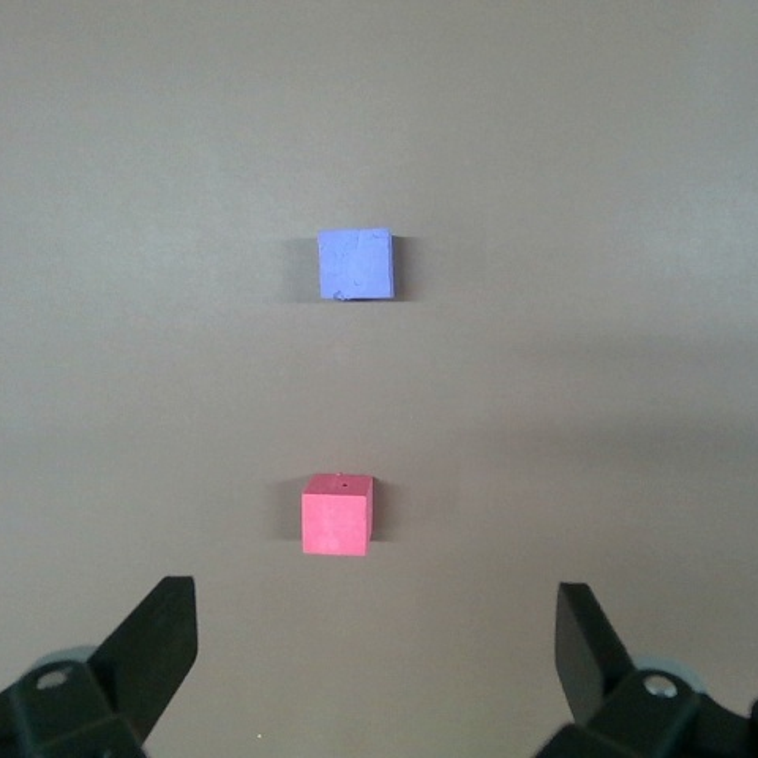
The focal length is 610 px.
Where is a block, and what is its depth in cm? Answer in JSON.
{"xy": [335, 498], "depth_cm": 56.3}
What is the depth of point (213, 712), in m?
0.666
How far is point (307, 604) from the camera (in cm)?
64.3
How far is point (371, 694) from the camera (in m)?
0.658
